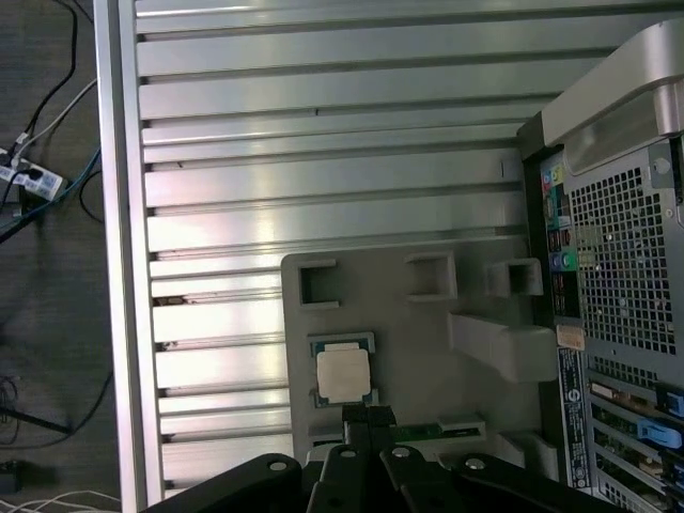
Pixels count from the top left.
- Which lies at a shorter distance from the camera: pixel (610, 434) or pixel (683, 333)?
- Pixel (683, 333) sits closer.
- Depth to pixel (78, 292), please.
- Approximately 1.158 m.
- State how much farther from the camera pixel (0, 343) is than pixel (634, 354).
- Depth difference is 0.885 m.
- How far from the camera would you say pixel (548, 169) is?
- Approximately 0.348 m.
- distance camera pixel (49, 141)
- It's roughly 1.175 m from the lens.
